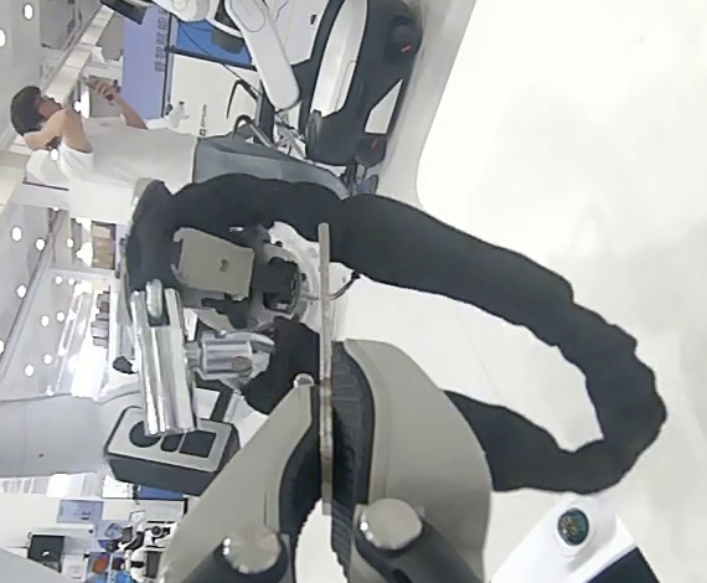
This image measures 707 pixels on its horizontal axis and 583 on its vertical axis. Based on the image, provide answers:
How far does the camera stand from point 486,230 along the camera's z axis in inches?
23.10

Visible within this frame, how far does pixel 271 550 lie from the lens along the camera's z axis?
8.0cm

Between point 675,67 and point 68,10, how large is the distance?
24.509 ft

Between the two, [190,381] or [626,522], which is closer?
[190,381]

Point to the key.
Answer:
[325, 292]

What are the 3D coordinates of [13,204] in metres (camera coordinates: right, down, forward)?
(-3.382, -0.904, 5.851)

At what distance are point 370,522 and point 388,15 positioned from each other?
2387 millimetres

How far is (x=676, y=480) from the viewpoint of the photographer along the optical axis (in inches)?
13.50

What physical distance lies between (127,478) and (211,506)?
23.2 cm

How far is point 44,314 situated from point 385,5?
4.759 metres

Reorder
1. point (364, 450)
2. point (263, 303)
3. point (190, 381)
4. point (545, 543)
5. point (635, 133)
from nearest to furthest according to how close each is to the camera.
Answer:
point (364, 450), point (190, 381), point (263, 303), point (635, 133), point (545, 543)

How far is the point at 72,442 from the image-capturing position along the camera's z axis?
0.561 meters

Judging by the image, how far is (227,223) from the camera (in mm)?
234

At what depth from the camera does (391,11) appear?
2.260 metres

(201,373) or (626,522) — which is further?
(626,522)

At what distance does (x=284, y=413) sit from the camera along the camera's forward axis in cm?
11.4

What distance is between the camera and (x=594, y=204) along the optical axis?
0.464m

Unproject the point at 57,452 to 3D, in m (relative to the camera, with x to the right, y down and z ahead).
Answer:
(-0.290, 0.156, 0.553)
